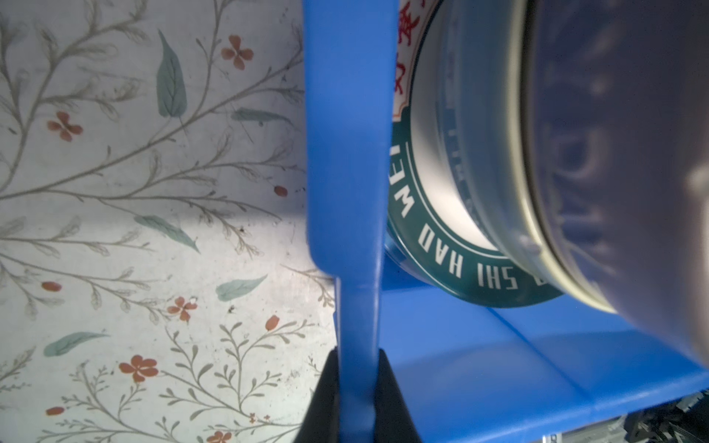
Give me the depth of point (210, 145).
about 13.5 cm
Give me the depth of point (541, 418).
about 9.9 cm
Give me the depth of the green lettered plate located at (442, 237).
about 13.2 cm
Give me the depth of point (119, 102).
about 12.1 cm
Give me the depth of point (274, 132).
about 14.1 cm
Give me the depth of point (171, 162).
about 13.2 cm
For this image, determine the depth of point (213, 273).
about 15.2 cm
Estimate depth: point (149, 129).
about 12.6 cm
